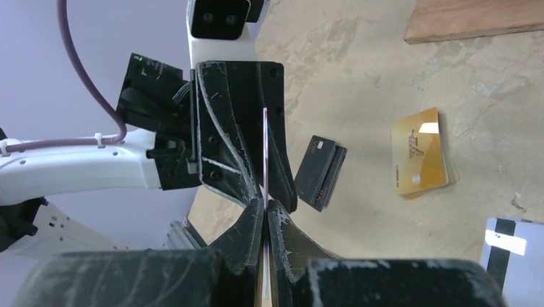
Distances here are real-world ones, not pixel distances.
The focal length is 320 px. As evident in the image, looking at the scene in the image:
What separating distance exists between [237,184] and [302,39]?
46.8 centimetres

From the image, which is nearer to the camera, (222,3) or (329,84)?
(222,3)

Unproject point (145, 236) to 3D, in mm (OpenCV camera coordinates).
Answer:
(-342, 223, 847)

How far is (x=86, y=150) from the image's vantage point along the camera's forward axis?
34.9cm

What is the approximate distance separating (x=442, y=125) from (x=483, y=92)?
4.7 cm

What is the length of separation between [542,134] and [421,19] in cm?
19.5

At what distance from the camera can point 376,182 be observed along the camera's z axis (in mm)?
372

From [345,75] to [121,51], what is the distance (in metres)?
0.56

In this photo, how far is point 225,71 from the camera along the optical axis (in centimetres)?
24.2

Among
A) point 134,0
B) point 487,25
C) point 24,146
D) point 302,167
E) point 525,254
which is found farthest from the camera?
point 134,0

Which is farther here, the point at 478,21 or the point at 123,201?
the point at 123,201

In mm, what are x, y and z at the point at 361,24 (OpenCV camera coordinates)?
(139, -202, 490)

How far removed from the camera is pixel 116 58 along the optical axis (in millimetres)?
749

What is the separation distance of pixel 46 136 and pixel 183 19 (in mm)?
431

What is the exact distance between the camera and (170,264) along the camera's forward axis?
33 millimetres

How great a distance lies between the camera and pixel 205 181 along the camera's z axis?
0.26 metres

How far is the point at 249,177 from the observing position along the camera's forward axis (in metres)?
0.22

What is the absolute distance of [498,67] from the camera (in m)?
0.30

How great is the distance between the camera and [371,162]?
38.7 cm

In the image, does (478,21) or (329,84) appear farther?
(329,84)

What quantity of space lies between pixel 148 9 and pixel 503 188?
2.649 feet

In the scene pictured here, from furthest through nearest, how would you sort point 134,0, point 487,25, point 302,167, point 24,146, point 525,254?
point 134,0
point 302,167
point 24,146
point 487,25
point 525,254

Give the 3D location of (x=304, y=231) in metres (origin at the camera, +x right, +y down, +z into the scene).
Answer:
(0.045, 0.110, 0.445)
